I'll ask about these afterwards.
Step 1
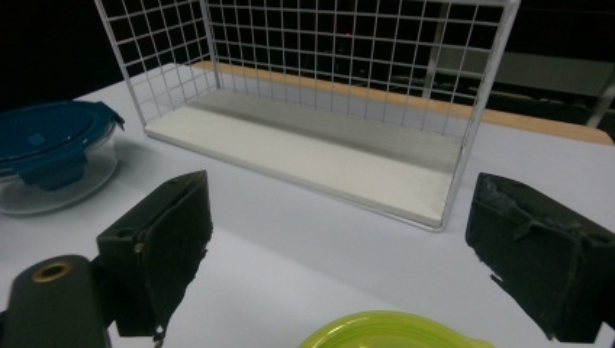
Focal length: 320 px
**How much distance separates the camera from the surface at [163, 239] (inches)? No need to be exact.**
Estimated at 3 inches.

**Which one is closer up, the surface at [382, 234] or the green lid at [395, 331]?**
The green lid at [395, 331] sits closer.

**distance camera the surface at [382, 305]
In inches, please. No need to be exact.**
About 9 inches from the camera.

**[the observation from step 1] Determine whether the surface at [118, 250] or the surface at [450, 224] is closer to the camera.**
The surface at [118, 250], it seems.

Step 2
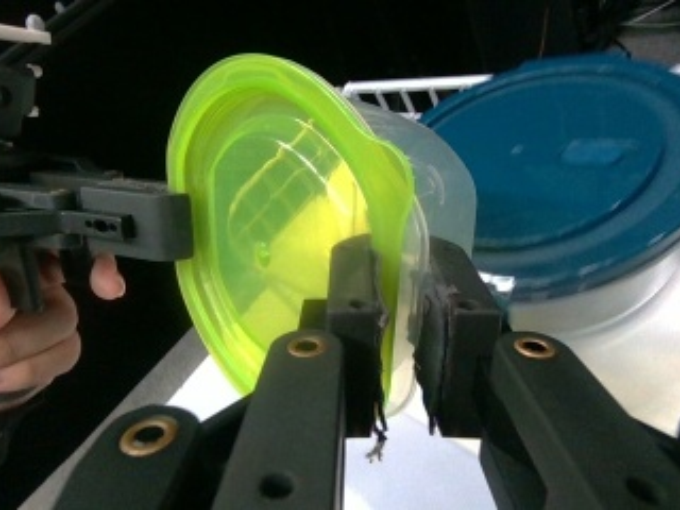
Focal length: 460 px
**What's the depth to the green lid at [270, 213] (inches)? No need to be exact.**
The depth is 6 inches.

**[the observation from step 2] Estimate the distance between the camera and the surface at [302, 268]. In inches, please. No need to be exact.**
6 inches, roughly.

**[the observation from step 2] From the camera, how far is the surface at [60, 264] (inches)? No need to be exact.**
Roughly 8 inches.

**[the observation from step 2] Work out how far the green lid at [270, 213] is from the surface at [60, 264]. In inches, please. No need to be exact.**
Roughly 5 inches.

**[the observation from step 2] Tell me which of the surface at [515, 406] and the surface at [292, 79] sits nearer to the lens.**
the surface at [515, 406]

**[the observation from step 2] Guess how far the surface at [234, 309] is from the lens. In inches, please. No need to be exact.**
7 inches.

